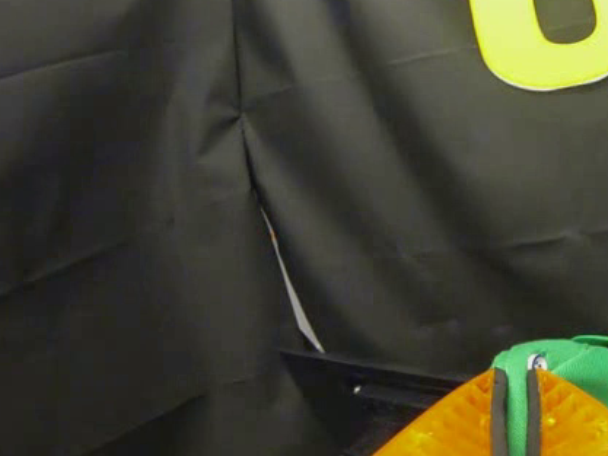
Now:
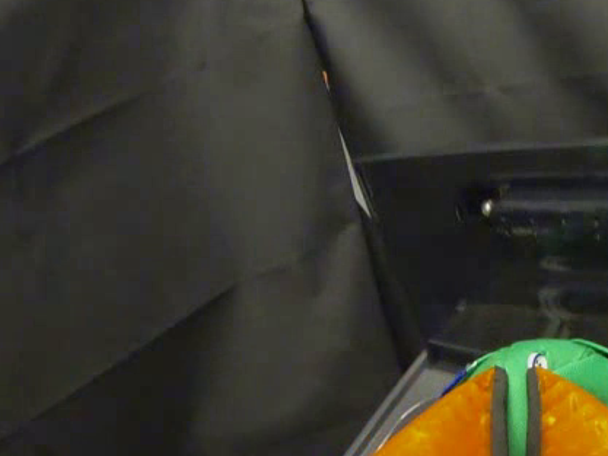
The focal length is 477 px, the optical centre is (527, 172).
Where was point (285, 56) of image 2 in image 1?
[235, 219]
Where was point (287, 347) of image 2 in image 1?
[245, 447]
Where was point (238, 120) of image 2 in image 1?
[200, 272]
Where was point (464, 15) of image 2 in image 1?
[381, 189]
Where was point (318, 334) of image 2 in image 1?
[269, 439]
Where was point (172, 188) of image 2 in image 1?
[151, 323]
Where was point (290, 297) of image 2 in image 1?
[246, 410]
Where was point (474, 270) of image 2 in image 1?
[352, 425]
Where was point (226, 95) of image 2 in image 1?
[190, 251]
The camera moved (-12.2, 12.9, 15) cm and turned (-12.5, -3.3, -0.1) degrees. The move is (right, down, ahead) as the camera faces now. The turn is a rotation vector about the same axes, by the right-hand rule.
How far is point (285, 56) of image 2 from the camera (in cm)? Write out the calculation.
In image 1: (235, 219)
Lens distortion: too large to triangulate
Depth by eye ≈ 63.9 cm
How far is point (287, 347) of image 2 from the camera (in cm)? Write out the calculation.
In image 1: (245, 447)
Lens distortion: too large to triangulate
Depth by eye ≈ 62.7 cm
